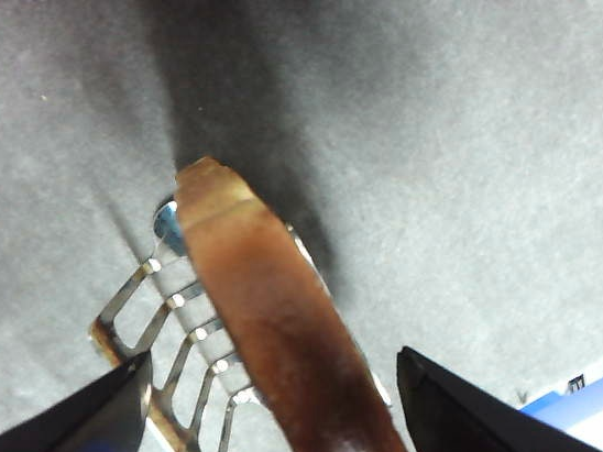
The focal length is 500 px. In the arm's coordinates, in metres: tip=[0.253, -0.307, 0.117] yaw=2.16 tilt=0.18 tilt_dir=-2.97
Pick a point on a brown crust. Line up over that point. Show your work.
Brown crust: pixel (278, 364)
Spot straight below the gripper: (279, 384)
Error right in the image ≈ -0.001 m
Error up in the image ≈ 0.011 m
Image right, in the arm's axes = (cos(yaw), sin(yaw)) = (cos(2.16), sin(2.16)) = (-0.556, 0.831)
Image up, in the arm's axes = (-sin(yaw), cos(yaw)) = (-0.831, -0.556)
Move = error right · image right + error up · image up = -0.001 · (-0.556, 0.831) + 0.011 · (-0.831, -0.556) = (-0.009, -0.007) m
New position = tip + move = (0.253, -0.307) + (-0.009, -0.007) = (0.244, -0.314) m
Length of the move = √((-0.009)² + (-0.007)²) = 0.011 m
Lined up already (within 0.02 m)? 0.011 < 0.02, so yes
